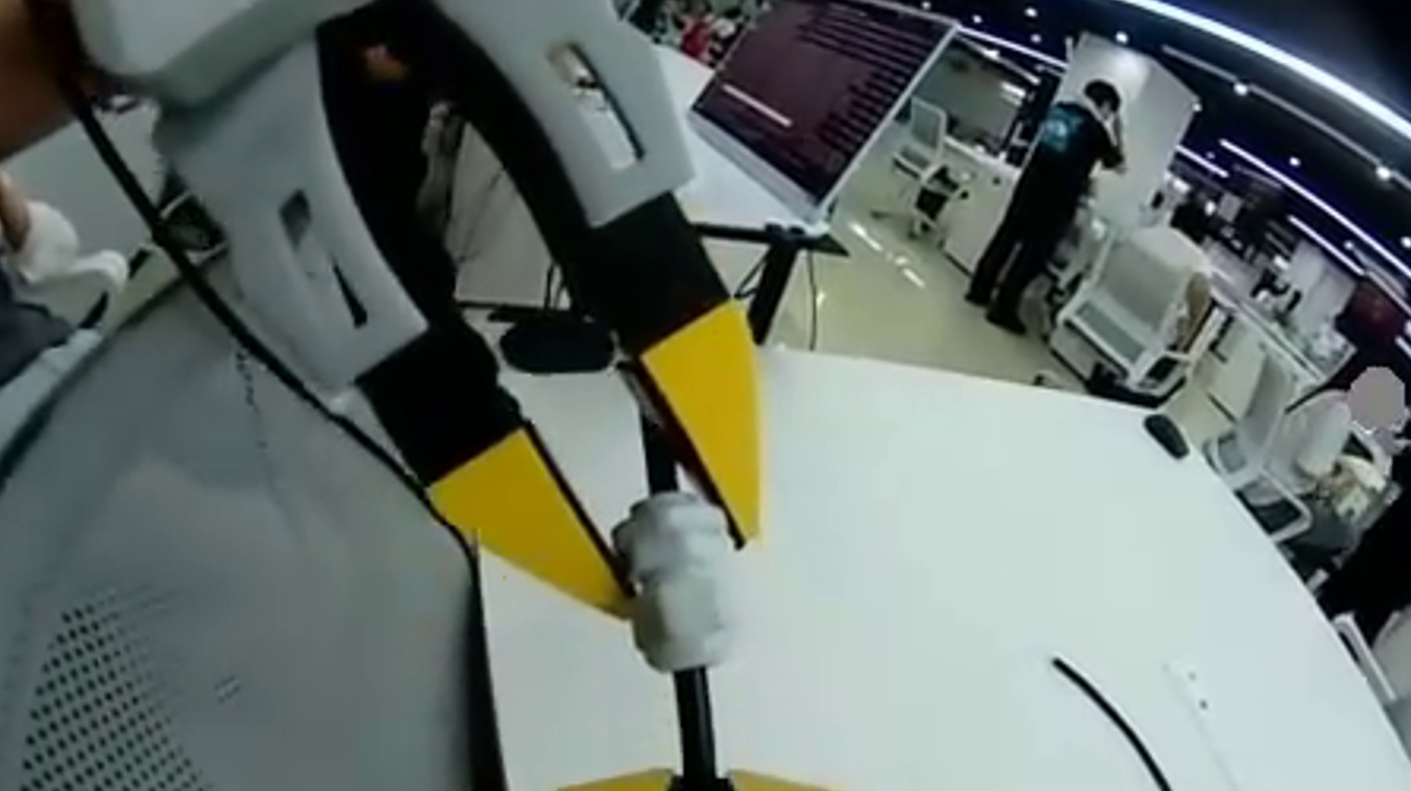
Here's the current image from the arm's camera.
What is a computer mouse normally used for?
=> Moving a cursor and clicking
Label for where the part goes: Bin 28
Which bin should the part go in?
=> Bin 28
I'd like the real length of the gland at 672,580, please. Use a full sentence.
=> The maximum extent of the gland at 672,580 is roughly 1.3 inches.
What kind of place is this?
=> It is an open-plan office with white desks and chairs.
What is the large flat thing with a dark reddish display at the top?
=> A computer monitor
